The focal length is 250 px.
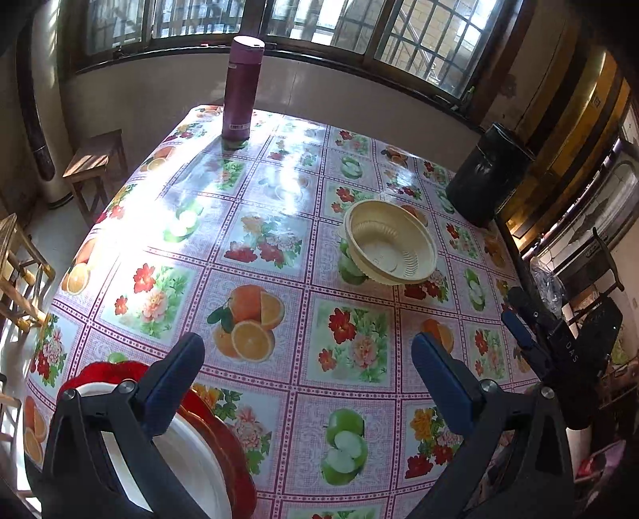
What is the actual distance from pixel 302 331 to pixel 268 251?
4.44 inches

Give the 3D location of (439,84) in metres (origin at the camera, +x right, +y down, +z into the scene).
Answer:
(0.796, -1.072, 1.037)

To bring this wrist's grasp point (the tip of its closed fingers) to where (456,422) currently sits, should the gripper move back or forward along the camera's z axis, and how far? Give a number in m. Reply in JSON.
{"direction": "back", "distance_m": 0.068}

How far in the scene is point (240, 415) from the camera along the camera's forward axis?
0.20m

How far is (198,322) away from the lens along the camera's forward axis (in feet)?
0.80

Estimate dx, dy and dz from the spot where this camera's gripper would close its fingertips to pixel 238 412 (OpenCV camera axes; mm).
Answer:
(-66, 111, 69)

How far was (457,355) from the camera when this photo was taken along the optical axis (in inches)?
11.20

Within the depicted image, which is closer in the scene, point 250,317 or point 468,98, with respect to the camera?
point 250,317

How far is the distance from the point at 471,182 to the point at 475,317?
31.8 centimetres

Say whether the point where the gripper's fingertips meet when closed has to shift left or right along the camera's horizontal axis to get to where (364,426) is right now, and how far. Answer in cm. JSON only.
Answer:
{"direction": "right", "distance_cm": 6.0}

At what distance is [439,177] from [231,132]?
0.54 meters

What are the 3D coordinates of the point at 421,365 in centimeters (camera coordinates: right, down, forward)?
(5.4, 4.9, 10.0)

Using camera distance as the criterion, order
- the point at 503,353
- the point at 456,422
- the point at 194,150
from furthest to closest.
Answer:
the point at 194,150 > the point at 503,353 > the point at 456,422

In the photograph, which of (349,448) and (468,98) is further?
(468,98)

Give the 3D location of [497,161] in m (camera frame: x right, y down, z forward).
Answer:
(0.409, -0.216, 0.380)

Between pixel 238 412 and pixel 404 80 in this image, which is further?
pixel 404 80

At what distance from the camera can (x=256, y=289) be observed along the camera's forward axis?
28.2 centimetres

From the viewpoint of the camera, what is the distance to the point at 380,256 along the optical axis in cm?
35.4

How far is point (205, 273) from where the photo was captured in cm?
27.7

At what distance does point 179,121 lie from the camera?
3.667 feet

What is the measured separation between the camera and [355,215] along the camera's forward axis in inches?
13.38

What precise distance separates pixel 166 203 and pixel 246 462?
1.155ft

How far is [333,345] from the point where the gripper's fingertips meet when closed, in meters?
0.15

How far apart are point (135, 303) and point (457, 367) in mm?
300

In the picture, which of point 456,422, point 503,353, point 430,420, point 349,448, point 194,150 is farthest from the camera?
point 194,150

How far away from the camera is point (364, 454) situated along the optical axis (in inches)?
7.58

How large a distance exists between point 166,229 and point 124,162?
1.24 metres
